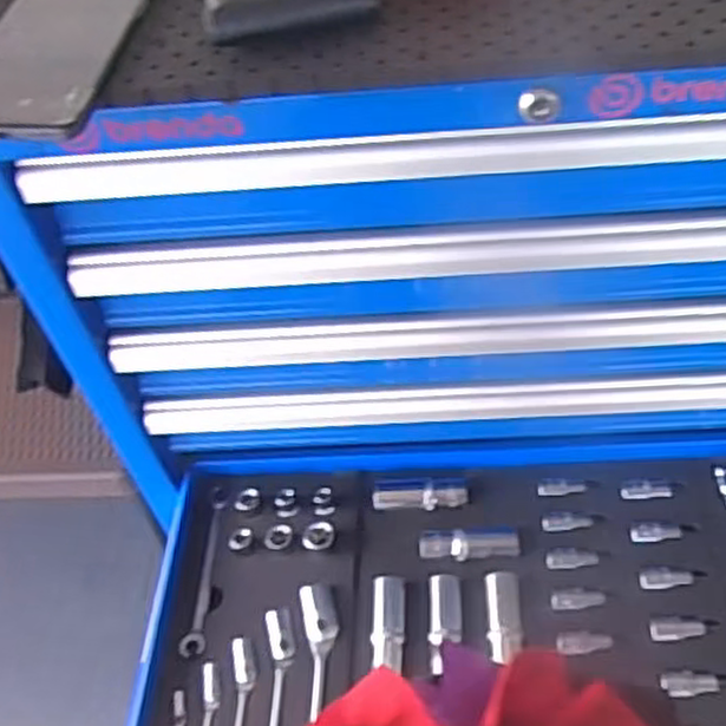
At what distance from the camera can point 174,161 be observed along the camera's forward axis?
1.858ft

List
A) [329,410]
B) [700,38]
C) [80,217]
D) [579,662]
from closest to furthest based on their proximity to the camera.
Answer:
1. [700,38]
2. [80,217]
3. [579,662]
4. [329,410]

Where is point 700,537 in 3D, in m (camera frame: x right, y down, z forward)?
(0.270, 0.140, 0.656)

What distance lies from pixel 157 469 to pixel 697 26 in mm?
523

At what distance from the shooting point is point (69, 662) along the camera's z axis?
1.331m

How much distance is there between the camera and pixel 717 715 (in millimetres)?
571

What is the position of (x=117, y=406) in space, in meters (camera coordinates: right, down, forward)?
(-0.185, 0.032, 0.640)

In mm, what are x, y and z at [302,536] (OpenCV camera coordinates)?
(-49, 142, 692)

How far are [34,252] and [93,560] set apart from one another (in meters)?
0.962

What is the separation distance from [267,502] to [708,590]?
35.9 cm

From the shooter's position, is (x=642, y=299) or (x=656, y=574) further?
(x=642, y=299)

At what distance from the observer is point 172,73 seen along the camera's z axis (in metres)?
0.434

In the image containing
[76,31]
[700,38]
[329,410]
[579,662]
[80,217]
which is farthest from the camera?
[329,410]

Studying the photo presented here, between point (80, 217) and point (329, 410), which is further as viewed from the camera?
point (329, 410)

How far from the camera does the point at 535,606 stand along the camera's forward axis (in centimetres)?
63.7

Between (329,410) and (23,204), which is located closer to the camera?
(23,204)

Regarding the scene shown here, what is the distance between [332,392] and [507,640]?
0.272 meters

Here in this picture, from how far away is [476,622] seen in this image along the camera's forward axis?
0.634m

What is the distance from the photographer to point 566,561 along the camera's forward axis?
656 mm

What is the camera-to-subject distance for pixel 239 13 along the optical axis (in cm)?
42.6

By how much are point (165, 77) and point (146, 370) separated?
26.5 centimetres

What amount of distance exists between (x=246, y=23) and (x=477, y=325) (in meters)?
0.392

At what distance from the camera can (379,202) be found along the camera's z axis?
26.18 inches
